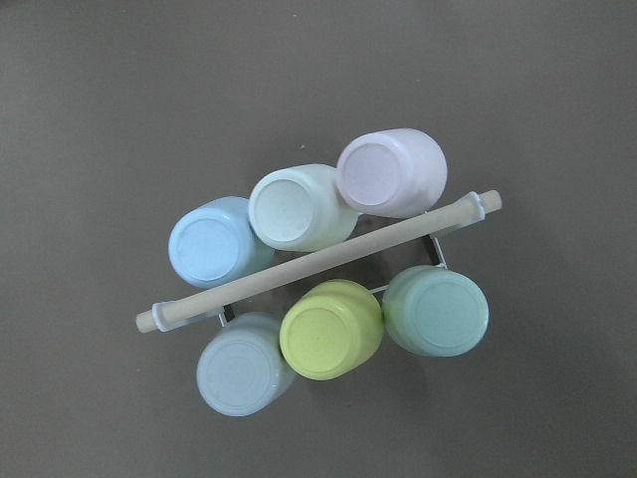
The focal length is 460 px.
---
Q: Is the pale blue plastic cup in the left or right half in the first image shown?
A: right
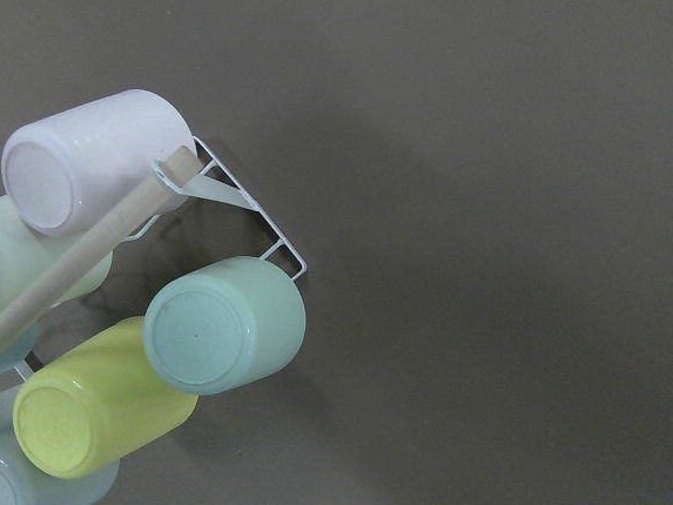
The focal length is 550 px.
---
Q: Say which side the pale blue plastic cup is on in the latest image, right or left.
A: left
